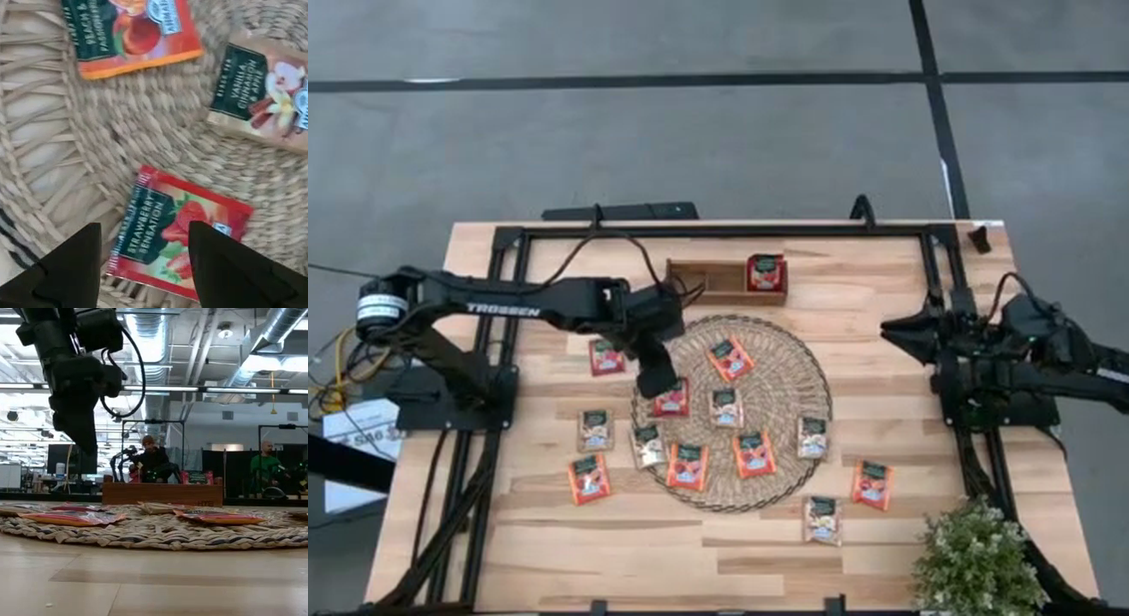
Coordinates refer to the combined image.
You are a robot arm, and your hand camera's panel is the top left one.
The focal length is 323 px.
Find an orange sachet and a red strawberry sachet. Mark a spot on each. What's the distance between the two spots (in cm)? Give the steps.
Orange sachet: pixel (131, 36), depth ≈ 18.7 cm
Red strawberry sachet: pixel (177, 236), depth ≈ 19.3 cm
Difference in the image plane ≈ 12.1 cm
Depth difference = 19.3 − 18.7 = 0.6 cm
Straight-line distance = √(difference in the image plane² + depth difference²) = √(12.1² + 0.6²) = 12.1 cm
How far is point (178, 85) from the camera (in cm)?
19.6
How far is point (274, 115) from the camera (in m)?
0.20
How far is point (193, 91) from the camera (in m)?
0.20
